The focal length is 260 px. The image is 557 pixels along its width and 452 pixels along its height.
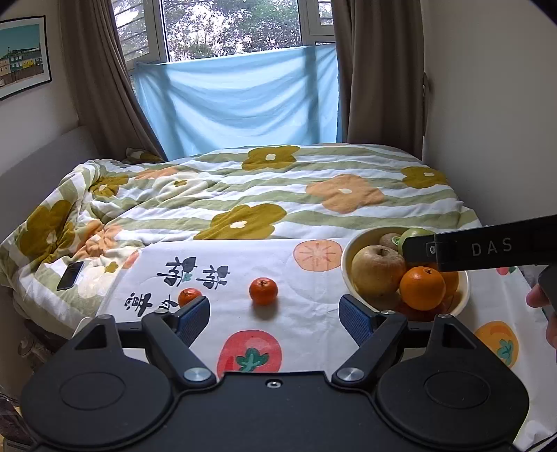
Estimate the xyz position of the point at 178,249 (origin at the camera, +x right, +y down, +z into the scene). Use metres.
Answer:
(-0.179, 0.015, 0.468)

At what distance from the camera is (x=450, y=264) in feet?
0.387

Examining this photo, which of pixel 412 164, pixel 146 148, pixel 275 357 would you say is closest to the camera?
pixel 275 357

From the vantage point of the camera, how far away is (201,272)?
0.415 metres

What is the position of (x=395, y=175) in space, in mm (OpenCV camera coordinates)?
(525, -287, 1010)

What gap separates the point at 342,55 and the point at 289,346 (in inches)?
59.02

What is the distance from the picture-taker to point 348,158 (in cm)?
114.2

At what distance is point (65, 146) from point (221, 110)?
1024 mm

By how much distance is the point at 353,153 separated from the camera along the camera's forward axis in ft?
3.851

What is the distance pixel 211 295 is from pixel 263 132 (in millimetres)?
1422

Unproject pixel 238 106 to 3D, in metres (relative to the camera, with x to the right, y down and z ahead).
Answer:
(-0.220, -0.849, 1.466)

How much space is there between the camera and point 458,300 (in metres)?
0.286

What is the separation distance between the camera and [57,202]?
29.68 inches

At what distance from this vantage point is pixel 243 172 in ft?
3.810

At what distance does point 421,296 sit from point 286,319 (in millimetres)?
173

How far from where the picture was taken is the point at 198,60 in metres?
1.271

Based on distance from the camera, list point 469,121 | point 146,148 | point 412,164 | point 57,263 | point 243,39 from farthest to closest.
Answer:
point 146,148 > point 243,39 > point 412,164 > point 469,121 > point 57,263

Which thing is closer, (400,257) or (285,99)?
(400,257)

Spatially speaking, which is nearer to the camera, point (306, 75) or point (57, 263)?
point (57, 263)

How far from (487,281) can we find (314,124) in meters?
1.467

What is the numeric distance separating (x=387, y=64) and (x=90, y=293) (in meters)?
1.719

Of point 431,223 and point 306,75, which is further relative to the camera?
point 306,75

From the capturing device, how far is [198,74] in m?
1.330
